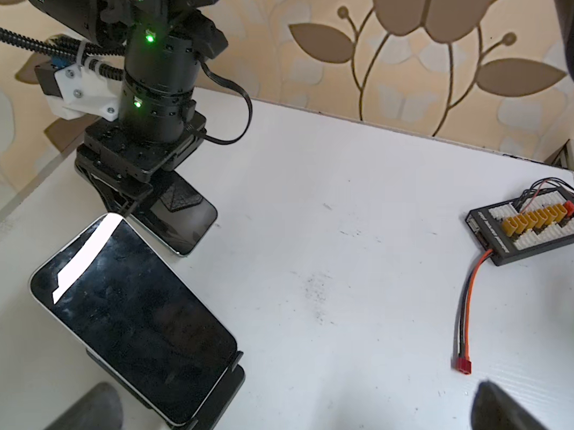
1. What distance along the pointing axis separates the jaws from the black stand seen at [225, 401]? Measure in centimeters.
about 14.7 cm
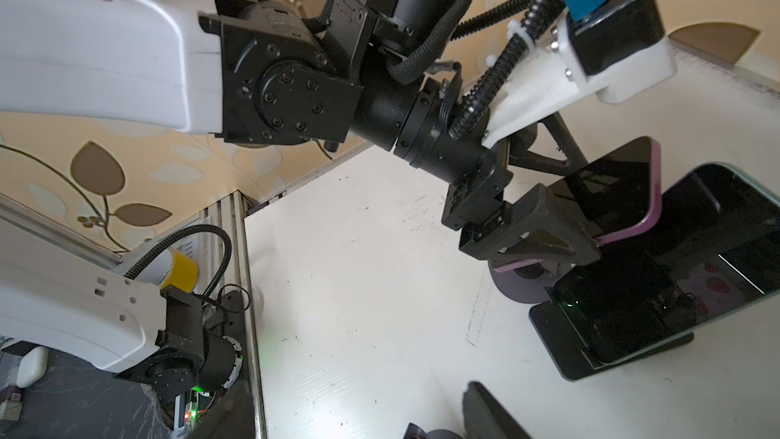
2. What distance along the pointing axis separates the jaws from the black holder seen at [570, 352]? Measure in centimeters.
about 15.0 cm
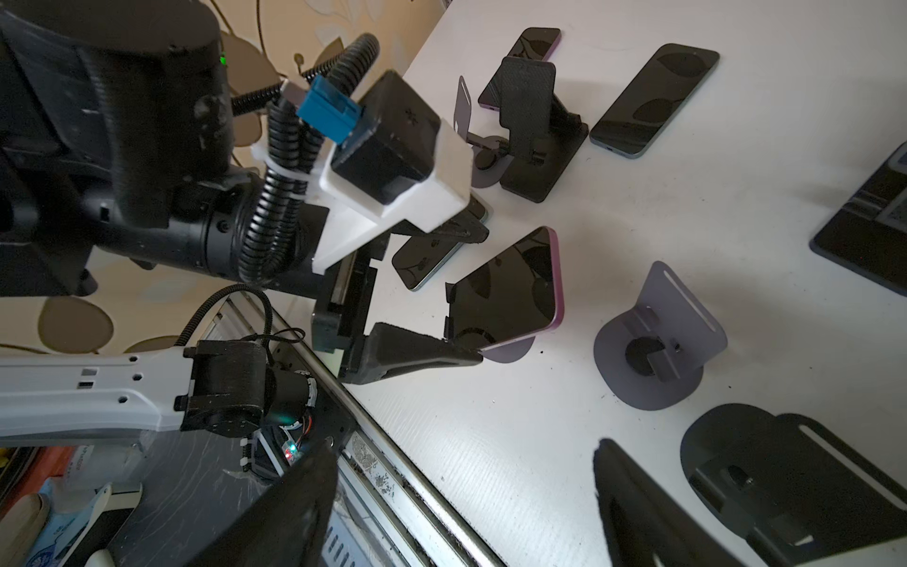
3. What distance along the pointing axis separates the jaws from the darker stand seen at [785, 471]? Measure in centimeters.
about 5.1 cm
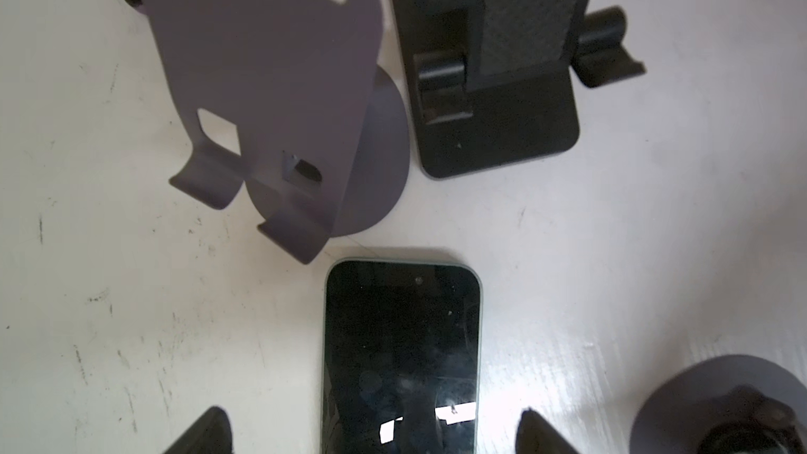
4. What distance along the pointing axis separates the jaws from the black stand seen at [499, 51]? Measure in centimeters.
about 6.1 cm
